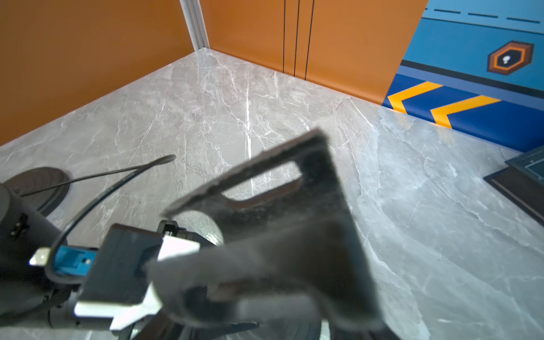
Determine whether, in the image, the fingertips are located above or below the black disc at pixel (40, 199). below
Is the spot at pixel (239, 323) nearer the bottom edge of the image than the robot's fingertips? yes
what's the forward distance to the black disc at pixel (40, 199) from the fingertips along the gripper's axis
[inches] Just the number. 6.7
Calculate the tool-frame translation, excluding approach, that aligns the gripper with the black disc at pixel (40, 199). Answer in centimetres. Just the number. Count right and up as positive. -34.2, -8.2
